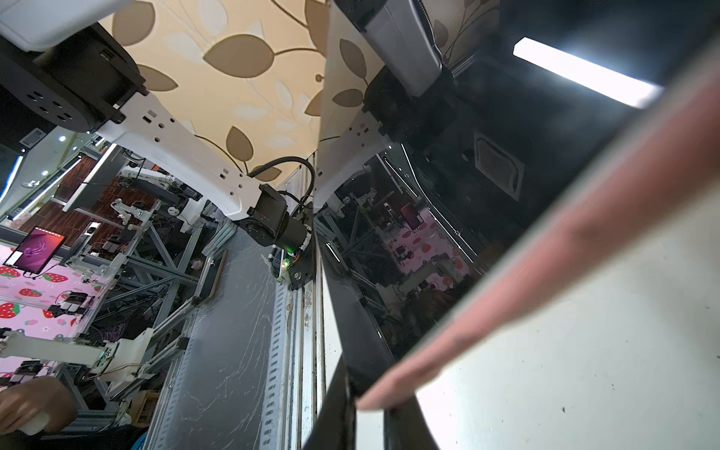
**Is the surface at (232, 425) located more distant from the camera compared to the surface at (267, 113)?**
no

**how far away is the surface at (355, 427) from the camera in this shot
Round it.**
Roughly 0.08 meters.

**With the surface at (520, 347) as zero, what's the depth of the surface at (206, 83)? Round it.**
0.36 meters more distance.

